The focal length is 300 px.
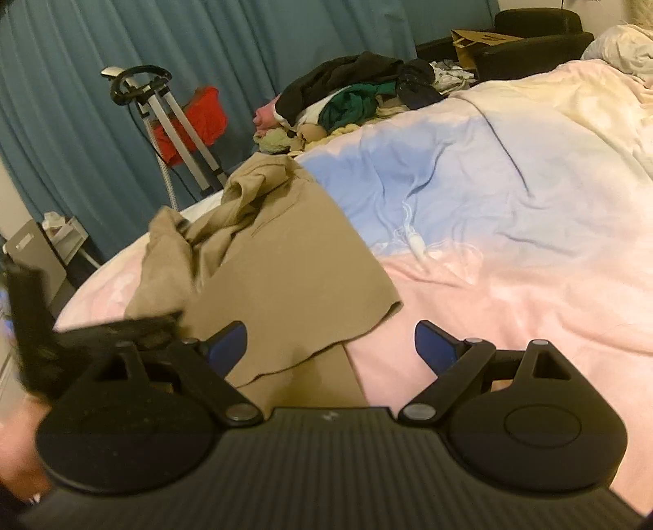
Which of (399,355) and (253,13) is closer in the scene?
(399,355)

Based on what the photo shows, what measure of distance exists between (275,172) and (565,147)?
33.9cm

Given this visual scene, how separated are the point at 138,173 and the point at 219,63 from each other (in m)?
0.707

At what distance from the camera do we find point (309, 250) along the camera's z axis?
0.903 ft

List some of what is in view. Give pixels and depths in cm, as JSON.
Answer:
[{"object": "bed", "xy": [510, 253], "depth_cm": 19.4}]

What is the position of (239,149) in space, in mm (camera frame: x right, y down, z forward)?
(-447, -510, 1351)

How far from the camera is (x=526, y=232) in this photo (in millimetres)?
200

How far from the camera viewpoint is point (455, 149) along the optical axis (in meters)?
0.309

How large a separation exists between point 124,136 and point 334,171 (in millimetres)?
1447

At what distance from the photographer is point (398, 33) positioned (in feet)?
3.635

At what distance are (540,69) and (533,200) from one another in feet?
2.907

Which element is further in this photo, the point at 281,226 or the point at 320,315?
the point at 281,226

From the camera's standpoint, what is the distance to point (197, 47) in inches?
41.23

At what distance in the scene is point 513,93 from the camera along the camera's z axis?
35.6cm

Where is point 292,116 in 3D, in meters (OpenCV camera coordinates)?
(-0.140, -0.494, 0.992)

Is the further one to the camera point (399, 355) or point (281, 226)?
point (281, 226)

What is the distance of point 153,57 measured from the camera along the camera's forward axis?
40.27 inches

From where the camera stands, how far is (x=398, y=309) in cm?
20.1
